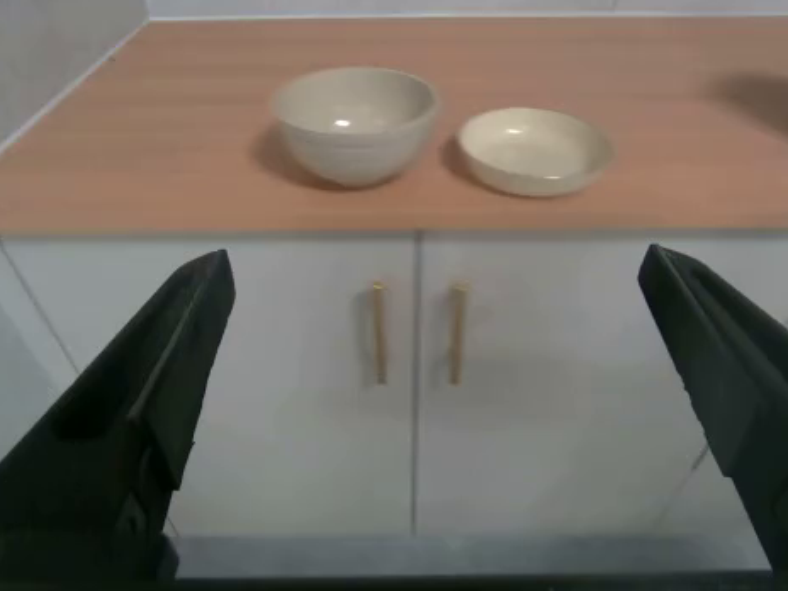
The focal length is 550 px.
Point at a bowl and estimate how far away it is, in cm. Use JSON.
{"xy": [354, 112], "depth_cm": 56.2}
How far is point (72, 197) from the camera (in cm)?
51.7
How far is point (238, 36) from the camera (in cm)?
81.6
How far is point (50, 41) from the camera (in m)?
0.650
